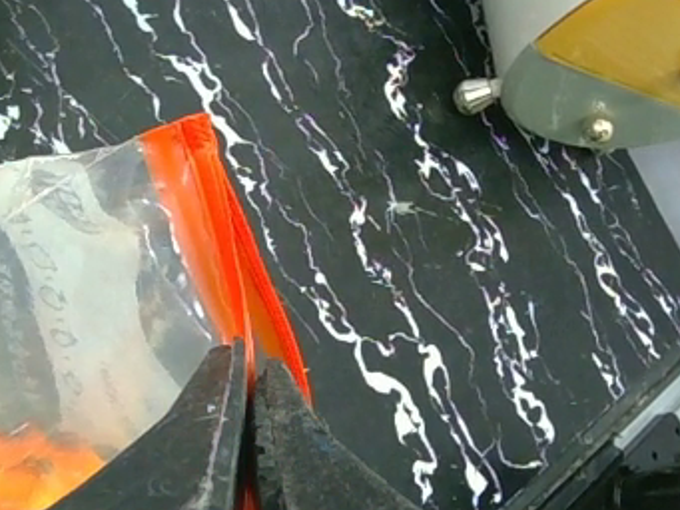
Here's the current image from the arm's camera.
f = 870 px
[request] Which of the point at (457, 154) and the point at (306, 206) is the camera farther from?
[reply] the point at (457, 154)
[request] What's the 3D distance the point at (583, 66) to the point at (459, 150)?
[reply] 0.102 m
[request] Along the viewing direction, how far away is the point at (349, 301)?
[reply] 0.513 m
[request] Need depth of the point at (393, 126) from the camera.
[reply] 0.592 m
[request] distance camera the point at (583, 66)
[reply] 0.571 m
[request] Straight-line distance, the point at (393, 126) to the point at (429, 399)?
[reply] 0.187 m
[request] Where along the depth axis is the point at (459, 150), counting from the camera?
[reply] 0.627 m
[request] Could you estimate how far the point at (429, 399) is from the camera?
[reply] 0.528 m
